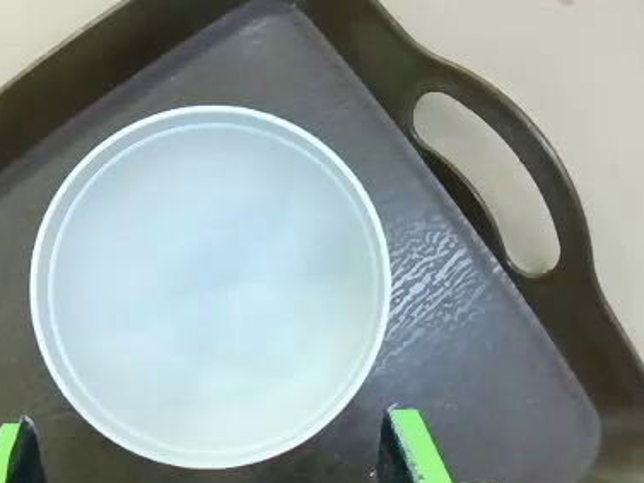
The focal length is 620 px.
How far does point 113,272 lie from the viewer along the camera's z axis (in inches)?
8.50

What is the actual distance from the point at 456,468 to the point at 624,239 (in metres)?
0.12

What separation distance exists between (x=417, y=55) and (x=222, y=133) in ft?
0.29

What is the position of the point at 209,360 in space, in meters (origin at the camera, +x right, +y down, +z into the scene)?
(-0.041, 0.044, 0.223)

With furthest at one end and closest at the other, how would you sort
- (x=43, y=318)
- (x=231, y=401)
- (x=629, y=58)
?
(x=629, y=58) → (x=231, y=401) → (x=43, y=318)

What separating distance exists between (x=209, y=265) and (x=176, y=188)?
0.03 meters

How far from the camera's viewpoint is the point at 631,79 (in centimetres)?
26.8

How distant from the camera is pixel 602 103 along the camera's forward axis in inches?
10.43

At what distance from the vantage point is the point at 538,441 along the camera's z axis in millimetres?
238

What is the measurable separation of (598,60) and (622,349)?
13.5 centimetres

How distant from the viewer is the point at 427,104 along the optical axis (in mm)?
259

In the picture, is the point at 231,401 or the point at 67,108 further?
the point at 67,108

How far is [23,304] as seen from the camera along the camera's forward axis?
0.23 m

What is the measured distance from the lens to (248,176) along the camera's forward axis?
214mm

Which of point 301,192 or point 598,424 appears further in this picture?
point 598,424

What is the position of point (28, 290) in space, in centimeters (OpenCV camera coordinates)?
(-12.1, 2.0, 23.6)

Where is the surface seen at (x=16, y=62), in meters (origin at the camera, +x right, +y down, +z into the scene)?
(-0.139, -0.084, 0.253)

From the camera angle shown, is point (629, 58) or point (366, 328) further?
point (629, 58)

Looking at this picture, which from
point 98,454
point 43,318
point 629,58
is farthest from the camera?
point 629,58

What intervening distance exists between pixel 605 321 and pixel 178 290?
0.17 meters

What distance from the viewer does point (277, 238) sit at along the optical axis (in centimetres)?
22.6

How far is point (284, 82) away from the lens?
0.834 ft

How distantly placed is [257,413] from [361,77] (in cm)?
14.4
